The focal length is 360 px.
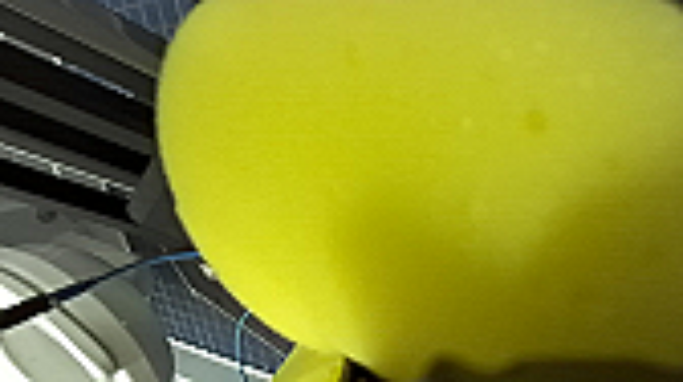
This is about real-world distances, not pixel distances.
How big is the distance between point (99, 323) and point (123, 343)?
4.9cm

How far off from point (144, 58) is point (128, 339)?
508mm

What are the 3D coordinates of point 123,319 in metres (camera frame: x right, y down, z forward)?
(-0.338, 0.203, 0.574)

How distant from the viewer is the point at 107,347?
543 millimetres

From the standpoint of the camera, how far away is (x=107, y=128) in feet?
0.660

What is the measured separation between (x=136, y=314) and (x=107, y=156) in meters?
0.417

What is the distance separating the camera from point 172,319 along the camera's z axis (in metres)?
1.305

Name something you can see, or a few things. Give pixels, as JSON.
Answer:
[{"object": "bright yellow soft sponge", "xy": [428, 172]}]

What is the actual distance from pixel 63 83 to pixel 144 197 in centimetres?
8.5

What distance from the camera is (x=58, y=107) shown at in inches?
7.52

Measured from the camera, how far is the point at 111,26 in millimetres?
206

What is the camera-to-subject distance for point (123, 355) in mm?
550

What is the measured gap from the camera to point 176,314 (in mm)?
1281

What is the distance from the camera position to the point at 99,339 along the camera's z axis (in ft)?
1.777

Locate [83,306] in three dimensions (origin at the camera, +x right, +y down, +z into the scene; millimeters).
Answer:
(-386, 175, 548)
